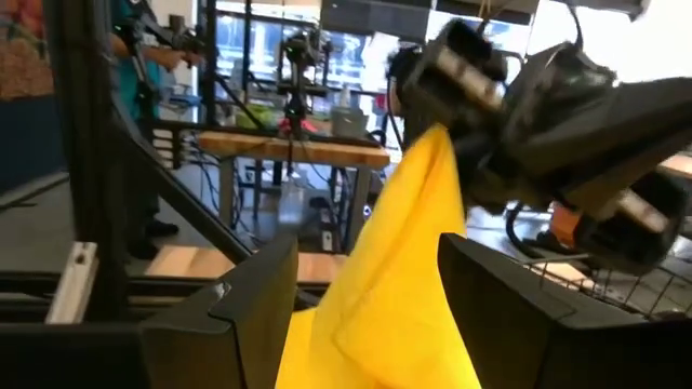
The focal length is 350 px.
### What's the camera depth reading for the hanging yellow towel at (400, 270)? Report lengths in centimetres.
19.3

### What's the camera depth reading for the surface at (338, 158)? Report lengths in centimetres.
138.1

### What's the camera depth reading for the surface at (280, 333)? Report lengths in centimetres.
8.5

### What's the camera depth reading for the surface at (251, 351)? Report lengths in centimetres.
6.6

